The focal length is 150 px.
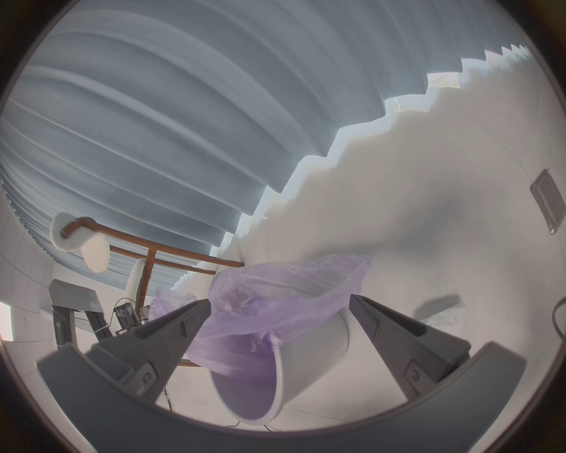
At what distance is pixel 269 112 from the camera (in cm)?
37.6

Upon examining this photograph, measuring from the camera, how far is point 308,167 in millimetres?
560

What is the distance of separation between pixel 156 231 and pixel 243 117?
2.632ft

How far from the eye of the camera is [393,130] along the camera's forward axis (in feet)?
1.09

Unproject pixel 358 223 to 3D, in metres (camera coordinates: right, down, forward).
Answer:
(0.188, -0.008, 0.354)

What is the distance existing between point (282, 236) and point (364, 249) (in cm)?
29.5

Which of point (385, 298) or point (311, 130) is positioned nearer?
point (385, 298)

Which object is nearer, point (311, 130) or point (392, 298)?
point (392, 298)

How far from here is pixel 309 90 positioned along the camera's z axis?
0.36 metres

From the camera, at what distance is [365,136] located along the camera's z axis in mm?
403

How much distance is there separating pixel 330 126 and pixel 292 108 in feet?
0.54

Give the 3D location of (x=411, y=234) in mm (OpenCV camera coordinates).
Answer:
(263, 17, 255)

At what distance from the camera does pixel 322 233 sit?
1.393ft

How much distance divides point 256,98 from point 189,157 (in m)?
0.31

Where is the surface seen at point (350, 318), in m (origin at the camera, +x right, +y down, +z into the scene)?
(0.152, 0.207, 0.296)

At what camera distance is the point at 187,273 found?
1378 mm

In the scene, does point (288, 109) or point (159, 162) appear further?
point (159, 162)

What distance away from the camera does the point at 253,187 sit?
0.65m

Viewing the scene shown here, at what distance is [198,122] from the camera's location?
0.34 meters

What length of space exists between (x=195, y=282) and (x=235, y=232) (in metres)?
0.74

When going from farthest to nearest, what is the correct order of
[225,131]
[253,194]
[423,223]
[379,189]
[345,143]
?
[253,194], [345,143], [225,131], [379,189], [423,223]

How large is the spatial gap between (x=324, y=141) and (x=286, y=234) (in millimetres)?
338

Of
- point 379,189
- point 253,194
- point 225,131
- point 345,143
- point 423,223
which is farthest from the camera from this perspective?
point 253,194
